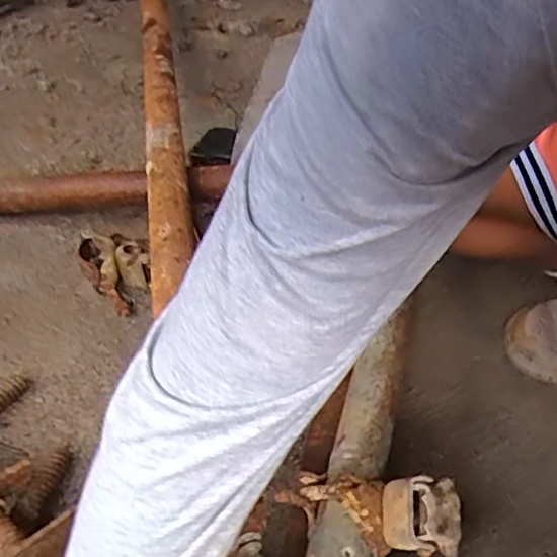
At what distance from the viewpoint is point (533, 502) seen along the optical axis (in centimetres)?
58.9

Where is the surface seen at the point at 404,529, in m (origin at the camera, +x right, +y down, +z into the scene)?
(0.087, 0.173, 0.397)

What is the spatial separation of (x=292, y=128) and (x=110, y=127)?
0.902 metres

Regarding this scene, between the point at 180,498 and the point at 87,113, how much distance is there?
932 millimetres

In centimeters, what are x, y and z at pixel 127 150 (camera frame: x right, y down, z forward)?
(-25.9, -21.9, 98.4)

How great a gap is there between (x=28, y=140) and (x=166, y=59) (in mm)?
271

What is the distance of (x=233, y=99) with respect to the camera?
1.102 m

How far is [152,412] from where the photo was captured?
0.261 m

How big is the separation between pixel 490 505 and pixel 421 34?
21.27 inches

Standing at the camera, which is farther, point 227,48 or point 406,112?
point 227,48

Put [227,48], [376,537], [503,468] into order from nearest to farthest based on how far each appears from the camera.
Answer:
[376,537] < [503,468] < [227,48]

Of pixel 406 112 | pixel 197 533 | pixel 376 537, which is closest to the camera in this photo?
pixel 406 112

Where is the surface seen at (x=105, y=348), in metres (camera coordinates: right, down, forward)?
(-0.210, 0.086, 0.700)

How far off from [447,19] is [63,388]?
1.979ft

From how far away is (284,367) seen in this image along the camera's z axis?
24.8 centimetres

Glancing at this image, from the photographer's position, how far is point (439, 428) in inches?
25.43

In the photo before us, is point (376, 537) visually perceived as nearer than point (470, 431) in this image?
Yes

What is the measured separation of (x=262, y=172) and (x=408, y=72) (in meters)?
0.074

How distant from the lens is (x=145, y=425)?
263 mm

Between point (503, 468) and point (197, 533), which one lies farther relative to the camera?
point (503, 468)

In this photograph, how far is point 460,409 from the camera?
66.5cm

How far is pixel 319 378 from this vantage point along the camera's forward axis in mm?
264

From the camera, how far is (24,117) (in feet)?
3.289
